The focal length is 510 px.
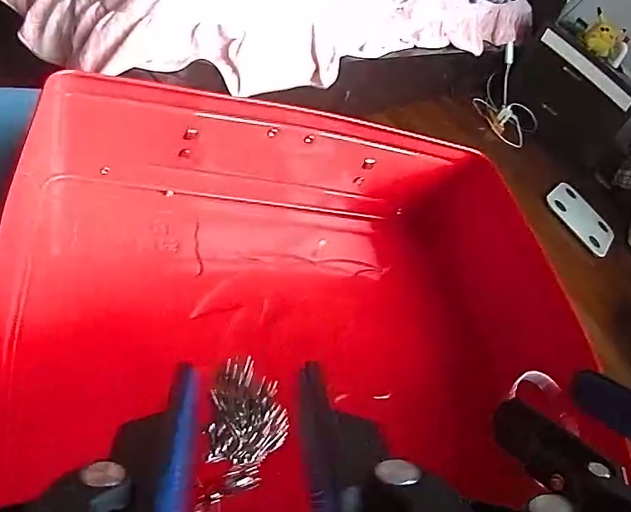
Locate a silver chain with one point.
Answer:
[242,427]

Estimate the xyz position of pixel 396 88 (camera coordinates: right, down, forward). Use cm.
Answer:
(25.5, -50.5, 149.0)

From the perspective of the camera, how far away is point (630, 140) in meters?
1.97

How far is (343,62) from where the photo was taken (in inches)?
45.72

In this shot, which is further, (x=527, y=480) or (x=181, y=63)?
(x=181, y=63)

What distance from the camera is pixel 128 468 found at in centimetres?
8.0

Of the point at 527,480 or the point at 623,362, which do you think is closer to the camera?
the point at 527,480

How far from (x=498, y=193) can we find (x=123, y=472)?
0.852 feet

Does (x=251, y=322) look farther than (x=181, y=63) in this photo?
No

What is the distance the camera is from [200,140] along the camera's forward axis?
248 millimetres

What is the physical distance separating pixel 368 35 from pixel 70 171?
3.493 ft

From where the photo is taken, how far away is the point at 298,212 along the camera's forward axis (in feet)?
0.97

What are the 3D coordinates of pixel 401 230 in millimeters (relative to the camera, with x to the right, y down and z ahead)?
(56, -16, 325)

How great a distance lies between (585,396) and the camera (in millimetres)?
190

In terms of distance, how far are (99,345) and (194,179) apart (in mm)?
107

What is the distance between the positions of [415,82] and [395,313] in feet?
4.71

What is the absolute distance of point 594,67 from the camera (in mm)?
1696

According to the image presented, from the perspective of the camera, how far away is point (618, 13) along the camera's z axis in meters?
1.84
